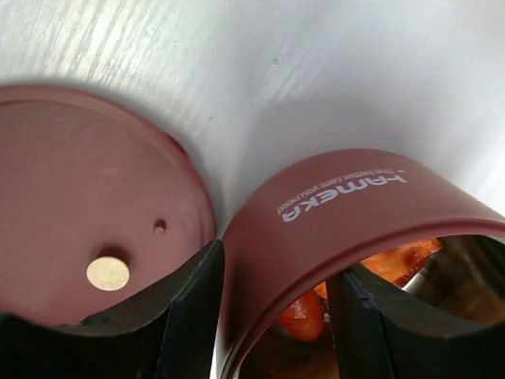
Query: I need to center on the red disc lid. Shift left or right?
Result: With respect to the fingers, the red disc lid is located on the left.
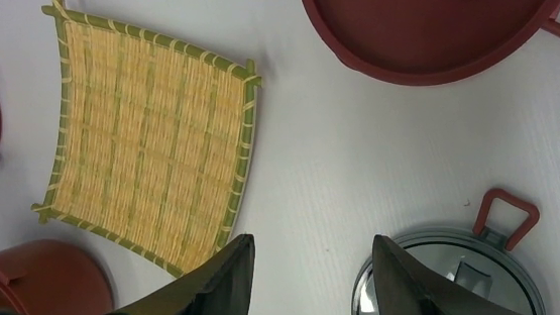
Query: I need to center on the red disc lid @ (383, 5). Shift left or right?
Result: With respect to the fingers, the red disc lid @ (383, 5) is located on the right.
